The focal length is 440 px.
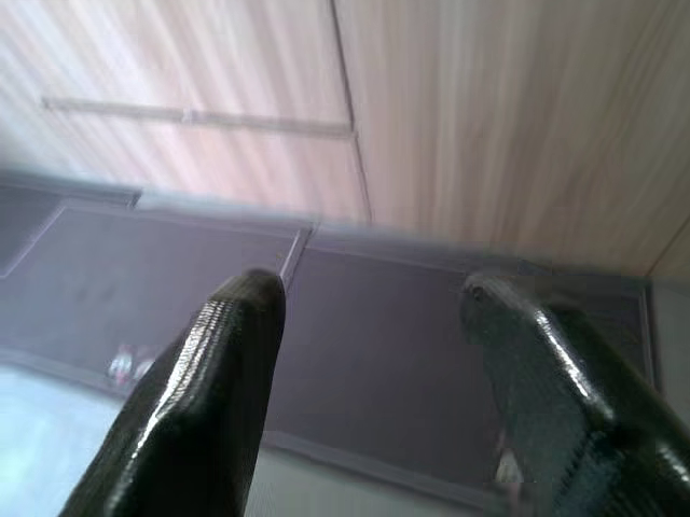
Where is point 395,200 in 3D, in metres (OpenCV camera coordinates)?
(0.095, -0.105, 0.845)

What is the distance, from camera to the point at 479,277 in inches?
3.63

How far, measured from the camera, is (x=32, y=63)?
86.2cm

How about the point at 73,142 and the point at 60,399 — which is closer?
the point at 60,399

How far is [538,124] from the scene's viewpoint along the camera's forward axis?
618mm

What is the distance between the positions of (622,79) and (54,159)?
1.276m

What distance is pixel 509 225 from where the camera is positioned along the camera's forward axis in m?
0.802

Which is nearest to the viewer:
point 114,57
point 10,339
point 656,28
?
point 656,28

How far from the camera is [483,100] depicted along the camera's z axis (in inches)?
24.21

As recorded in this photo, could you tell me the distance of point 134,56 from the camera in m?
0.760

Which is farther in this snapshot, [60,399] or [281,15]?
[60,399]

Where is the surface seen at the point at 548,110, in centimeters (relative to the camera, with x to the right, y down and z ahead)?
(28.1, -20.1, 59.5)

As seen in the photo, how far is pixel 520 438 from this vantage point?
0.242 feet

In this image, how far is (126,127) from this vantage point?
0.926m

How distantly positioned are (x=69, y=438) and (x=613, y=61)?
103.1cm

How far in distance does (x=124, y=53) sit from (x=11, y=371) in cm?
66.4

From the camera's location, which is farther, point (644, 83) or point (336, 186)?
point (336, 186)

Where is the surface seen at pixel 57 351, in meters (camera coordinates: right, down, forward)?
(-0.588, 0.200, 0.866)

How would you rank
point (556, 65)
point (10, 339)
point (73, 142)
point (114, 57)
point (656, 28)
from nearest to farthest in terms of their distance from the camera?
point (656, 28)
point (556, 65)
point (114, 57)
point (10, 339)
point (73, 142)

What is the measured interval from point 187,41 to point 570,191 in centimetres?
67.0

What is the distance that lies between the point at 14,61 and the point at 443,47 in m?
0.873

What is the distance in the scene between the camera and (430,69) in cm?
60.2

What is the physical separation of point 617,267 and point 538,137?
0.353m
